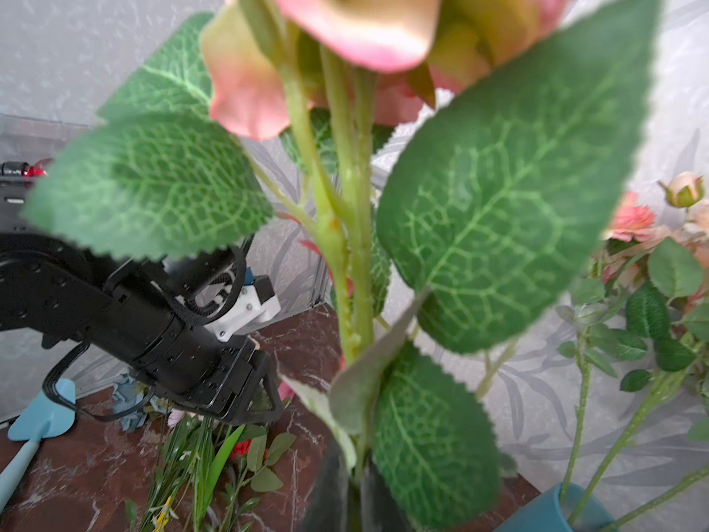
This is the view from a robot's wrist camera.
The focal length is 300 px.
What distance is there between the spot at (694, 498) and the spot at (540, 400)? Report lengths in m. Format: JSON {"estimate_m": 0.216}
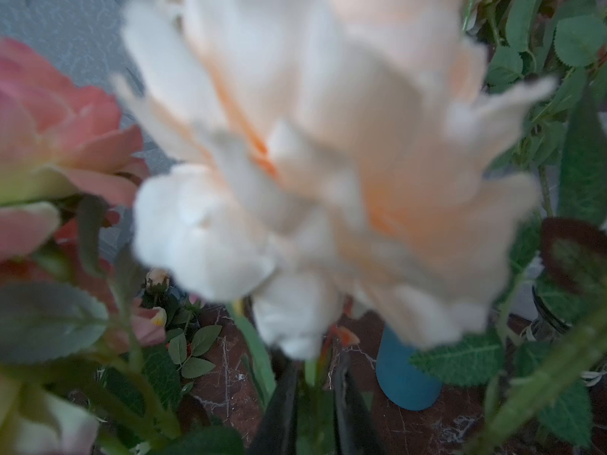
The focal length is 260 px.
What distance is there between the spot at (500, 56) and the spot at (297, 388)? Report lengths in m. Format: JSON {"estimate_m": 0.305}
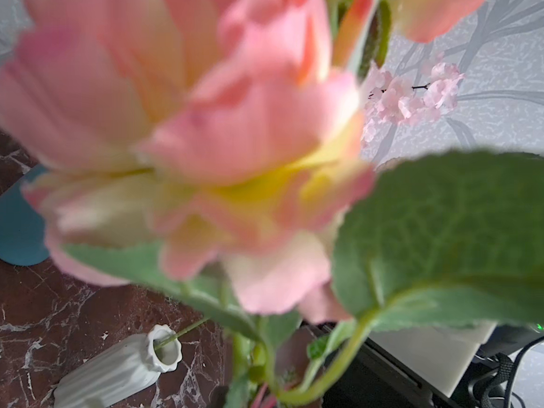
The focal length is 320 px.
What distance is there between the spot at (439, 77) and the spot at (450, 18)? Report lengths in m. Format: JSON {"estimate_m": 0.550}
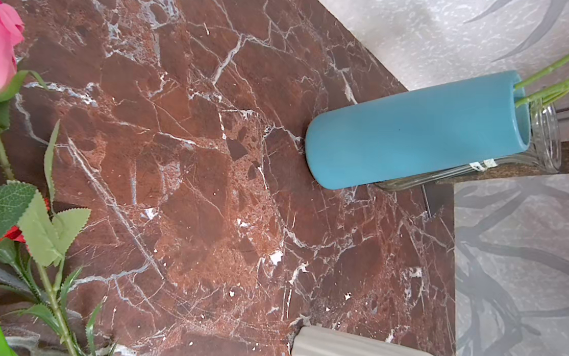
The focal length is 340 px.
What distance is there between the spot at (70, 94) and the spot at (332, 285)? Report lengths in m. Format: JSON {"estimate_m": 0.397}
